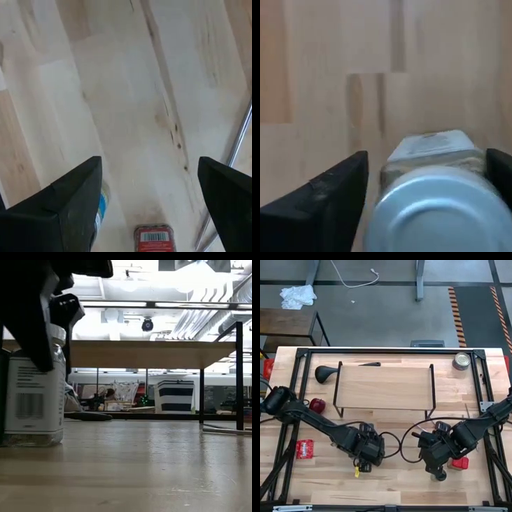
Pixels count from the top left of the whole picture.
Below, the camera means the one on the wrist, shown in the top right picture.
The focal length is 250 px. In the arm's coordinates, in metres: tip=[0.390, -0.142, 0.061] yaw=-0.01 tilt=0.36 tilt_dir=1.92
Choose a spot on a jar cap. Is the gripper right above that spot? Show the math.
Jar cap: pixel (442, 210)
Where the gripper would land: (424, 158)
Offset right in the image: about 0.006 m
Offset up in the image: about -0.007 m
Image right, in the arm's axes = (cos(yaw), sin(yaw)) = (cos(-0.01), sin(-0.01)) = (1.000, -0.010)
Image up, in the arm's axes = (-sin(yaw), cos(yaw)) = (0.010, 1.000)
Move = offset right * image right + offset up * image up = 0.006 * (1.000, -0.010) + (-0.007) * (0.010, 1.000) = (0.006, -0.007) m
New position = tip + move = (0.390, -0.142) + (0.006, -0.007) = (0.396, -0.149) m
Length of the move = sqrt(0.006^2 + (-0.007)^2) = 0.009 m
Lined up (within 0.02 m)? 0.009 < 0.02, so yes
